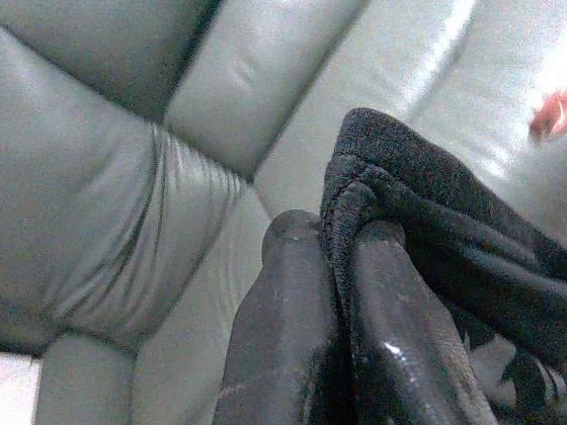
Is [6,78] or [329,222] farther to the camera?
[6,78]

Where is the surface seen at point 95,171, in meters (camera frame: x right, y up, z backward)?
(-0.356, 0.078, -0.797)

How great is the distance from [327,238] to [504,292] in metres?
0.06

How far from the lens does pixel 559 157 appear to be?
408mm

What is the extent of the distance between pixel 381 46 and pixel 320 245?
672 mm

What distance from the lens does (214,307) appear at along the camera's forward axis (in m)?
0.76

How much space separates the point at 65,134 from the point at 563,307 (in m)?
0.83

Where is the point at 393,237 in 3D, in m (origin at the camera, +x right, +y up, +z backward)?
(0.019, -0.004, -0.072)

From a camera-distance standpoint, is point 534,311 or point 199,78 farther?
point 199,78

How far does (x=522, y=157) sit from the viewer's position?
0.42 metres

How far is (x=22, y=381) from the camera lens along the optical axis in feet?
2.89

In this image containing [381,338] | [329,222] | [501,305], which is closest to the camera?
[381,338]

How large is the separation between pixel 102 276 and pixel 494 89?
767mm

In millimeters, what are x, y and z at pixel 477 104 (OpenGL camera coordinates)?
(226, 126, -467)

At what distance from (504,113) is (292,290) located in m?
0.46

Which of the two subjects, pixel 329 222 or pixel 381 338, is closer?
pixel 381 338

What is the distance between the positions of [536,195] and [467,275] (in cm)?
38.9

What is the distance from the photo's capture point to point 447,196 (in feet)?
0.30

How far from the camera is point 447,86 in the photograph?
0.53 metres

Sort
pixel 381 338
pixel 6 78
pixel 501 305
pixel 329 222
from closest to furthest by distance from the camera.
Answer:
pixel 381 338
pixel 329 222
pixel 501 305
pixel 6 78

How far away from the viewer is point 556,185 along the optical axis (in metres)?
0.41

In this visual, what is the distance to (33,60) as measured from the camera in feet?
2.48

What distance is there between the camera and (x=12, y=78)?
2.425ft
